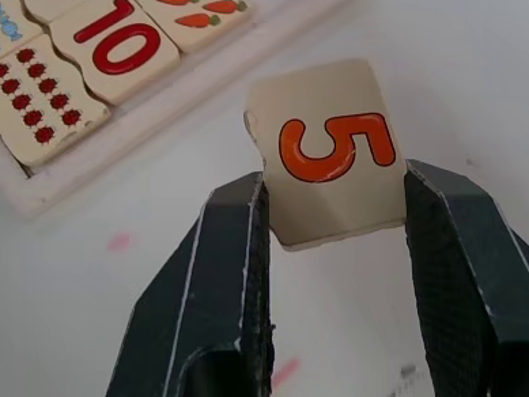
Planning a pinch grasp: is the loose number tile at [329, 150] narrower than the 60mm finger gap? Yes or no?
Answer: Yes
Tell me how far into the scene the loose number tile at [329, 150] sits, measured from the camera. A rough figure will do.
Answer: 0.10m
